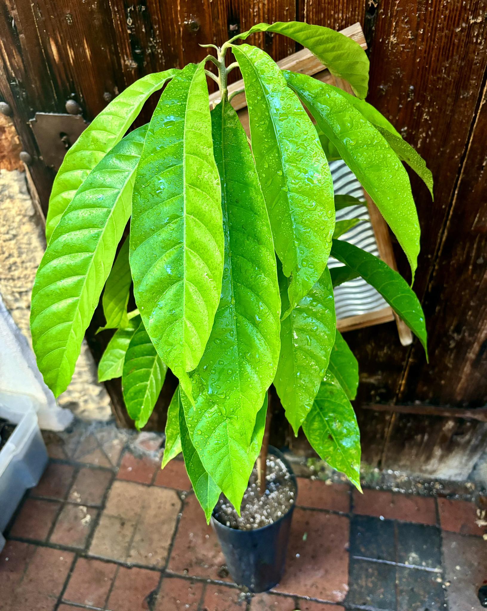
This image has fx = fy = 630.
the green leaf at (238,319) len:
36.9 centimetres
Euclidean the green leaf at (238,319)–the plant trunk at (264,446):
36.2 centimetres
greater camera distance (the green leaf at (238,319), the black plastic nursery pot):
The black plastic nursery pot
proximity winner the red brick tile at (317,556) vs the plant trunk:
The plant trunk
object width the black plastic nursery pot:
12.4 centimetres
